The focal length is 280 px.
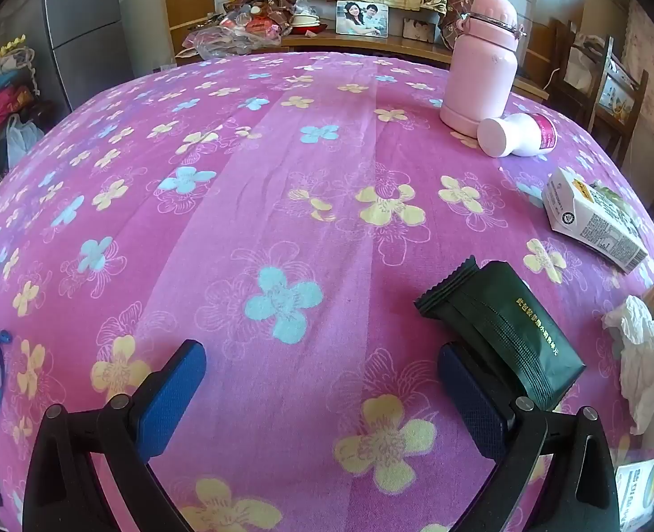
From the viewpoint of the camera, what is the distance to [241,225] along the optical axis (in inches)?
6.18

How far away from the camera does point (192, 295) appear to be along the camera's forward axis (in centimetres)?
12.9

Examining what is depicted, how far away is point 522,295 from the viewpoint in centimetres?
9.6

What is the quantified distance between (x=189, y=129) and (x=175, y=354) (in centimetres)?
25.2

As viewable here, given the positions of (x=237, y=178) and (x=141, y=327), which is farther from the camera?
(x=237, y=178)

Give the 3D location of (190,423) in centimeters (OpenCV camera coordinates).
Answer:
(-5.8, 6.6, 9.2)

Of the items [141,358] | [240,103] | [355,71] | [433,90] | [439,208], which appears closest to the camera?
[141,358]

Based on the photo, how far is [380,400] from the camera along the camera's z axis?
4.01 inches

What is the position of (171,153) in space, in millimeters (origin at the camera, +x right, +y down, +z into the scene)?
(-144, -105, 213)

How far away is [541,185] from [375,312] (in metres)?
0.23

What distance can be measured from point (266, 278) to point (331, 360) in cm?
5.2

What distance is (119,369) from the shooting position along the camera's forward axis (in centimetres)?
10.1

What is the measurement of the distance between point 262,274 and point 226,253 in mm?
26

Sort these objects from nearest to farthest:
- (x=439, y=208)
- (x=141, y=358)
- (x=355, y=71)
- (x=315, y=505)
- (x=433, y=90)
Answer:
1. (x=315, y=505)
2. (x=141, y=358)
3. (x=439, y=208)
4. (x=433, y=90)
5. (x=355, y=71)

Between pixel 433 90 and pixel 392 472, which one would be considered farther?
pixel 433 90

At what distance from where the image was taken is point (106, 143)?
253 mm

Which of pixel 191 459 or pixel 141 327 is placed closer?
pixel 191 459

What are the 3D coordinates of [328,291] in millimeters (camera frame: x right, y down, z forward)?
(1, 12, 132)

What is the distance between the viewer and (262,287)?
0.436ft

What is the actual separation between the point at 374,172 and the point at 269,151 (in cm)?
8.5

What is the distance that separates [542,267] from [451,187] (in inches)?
3.48

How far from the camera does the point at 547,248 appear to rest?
153 millimetres

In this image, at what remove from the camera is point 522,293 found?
9.6 centimetres
